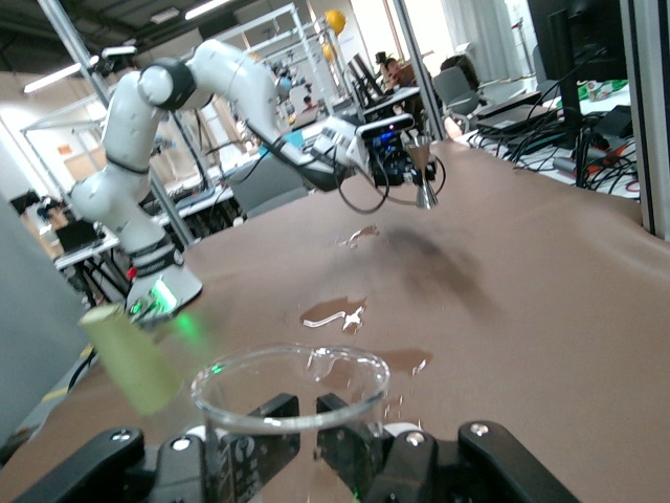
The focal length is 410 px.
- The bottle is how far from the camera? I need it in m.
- About 0.527 meters.
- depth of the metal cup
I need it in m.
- Close to 0.755 meters.
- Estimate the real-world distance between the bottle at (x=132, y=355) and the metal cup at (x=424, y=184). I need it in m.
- About 0.553 meters apart.
